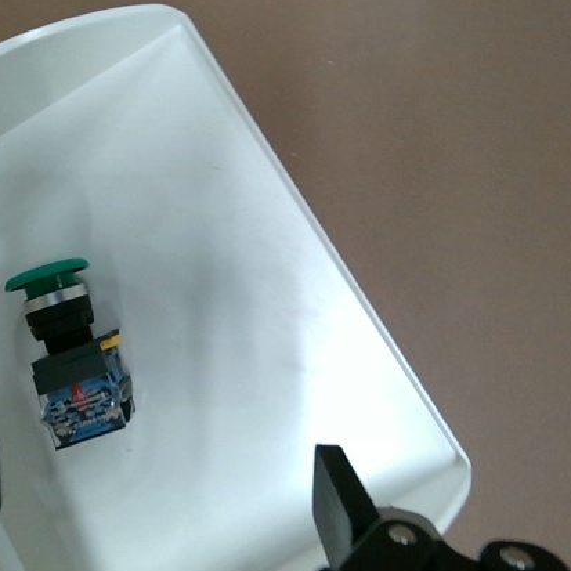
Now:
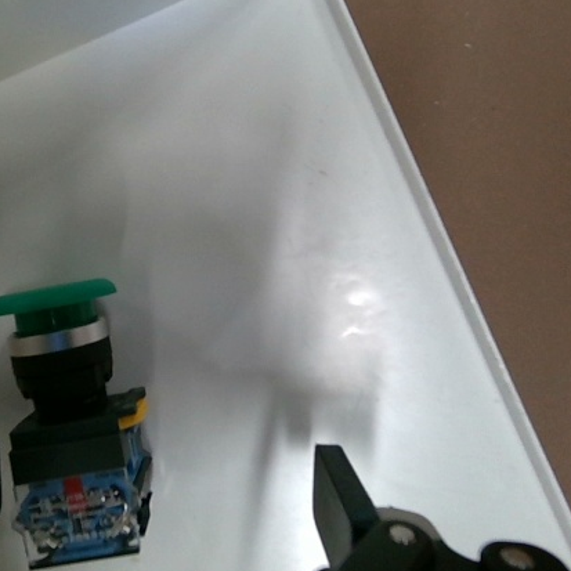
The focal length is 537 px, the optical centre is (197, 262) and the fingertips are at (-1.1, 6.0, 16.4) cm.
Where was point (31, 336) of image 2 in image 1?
[35, 298]
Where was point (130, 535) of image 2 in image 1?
[118, 418]
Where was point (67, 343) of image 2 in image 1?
[60, 299]
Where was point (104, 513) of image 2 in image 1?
[99, 405]
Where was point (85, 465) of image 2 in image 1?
[82, 375]
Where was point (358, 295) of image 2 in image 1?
[251, 246]
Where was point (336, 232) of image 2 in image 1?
[231, 206]
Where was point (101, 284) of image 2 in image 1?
[78, 260]
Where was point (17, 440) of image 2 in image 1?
[36, 367]
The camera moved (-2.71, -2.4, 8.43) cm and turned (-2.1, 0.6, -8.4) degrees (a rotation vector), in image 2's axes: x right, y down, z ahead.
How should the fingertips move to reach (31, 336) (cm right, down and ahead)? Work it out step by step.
Same point in image 1: (35, 298)
Lens distortion: small
Without the rotation = (35, 298) rotated by (2.1, -0.6, 8.4) degrees = (27, 254)
Parallax in y = 254 − 336 = -82 px
Pixels from centre = 254 − 262 = -8 px
Depth = (focal length × move down − pixels from centre × move ahead) / parallax = (537 × (-2.4) − (-8) × 8.43) / (-82) = (-1288.8 − (-67.44)) / (-82) = -1221.36 / (-82) = 14.9 cm
Right of the camera = (x − centre x) × depth / focal length = (31 − 197) × 14.9 / 537 = -4.6 cm
Down from the camera = (y − centre y) × depth / focal length = (336 − 262) × 14.9 / 537 = 2.1 cm
Offset = (right, down, depth) − fingertips = (-4.6, 2.1, 14.9) − (-1.1, 6.0, 16.4) = (-3.5, -3.9, -1.5) cm
Between the fingers? no
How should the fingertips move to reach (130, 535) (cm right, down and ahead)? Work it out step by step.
Same point in image 1: (118, 418)
Lens distortion: small
Without the rotation = (118, 418) rotated by (2.1, -0.6, 8.4) degrees = (93, 384)
Parallax in y = 384 − 535 = -151 px
Pixels from centre = 384 − 262 = 122 px
Depth = (focal length × move down − pixels from centre × move ahead) / parallax = (537 × (-2.4) − 122 × 8.43) / (-151) = (-1288.8 − 1028.46) / (-151) = -2317.26 / (-151) = 15.3 cm
Right of the camera = (x − centre x) × depth / focal length = (130 − 197) × 15.3 / 537 = -1.9 cm
Down from the camera = (y − centre y) × depth / focal length = (535 − 262) × 15.3 / 537 = 7.8 cm
Offset = (right, down, depth) − fingertips = (-1.9, 7.8, 15.3) − (-1.1, 6.0, 16.4) = (-0.8, 1.8, -1.1) cm
Between the fingers? no
